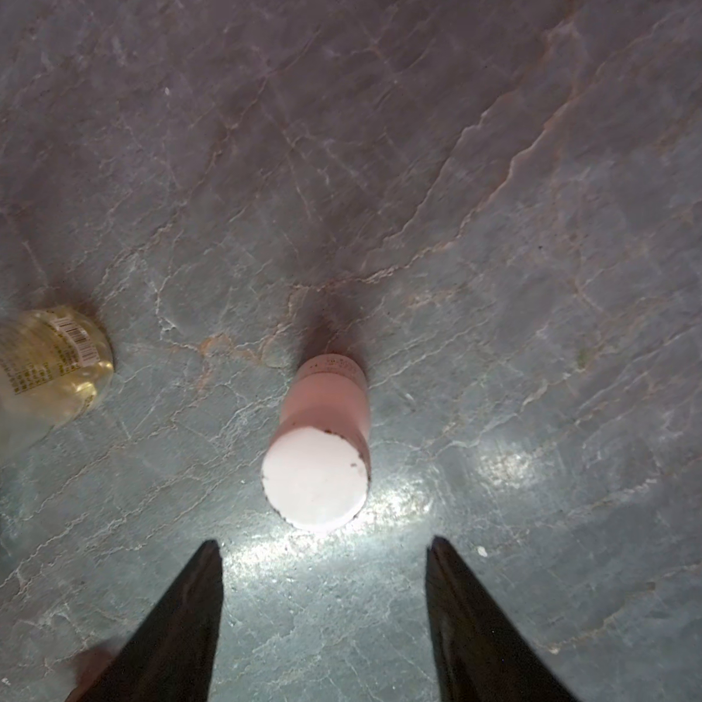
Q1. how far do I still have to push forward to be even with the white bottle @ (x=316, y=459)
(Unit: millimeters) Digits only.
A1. 24

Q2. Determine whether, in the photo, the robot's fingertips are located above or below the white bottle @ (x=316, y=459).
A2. below

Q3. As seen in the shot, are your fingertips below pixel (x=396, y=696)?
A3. no

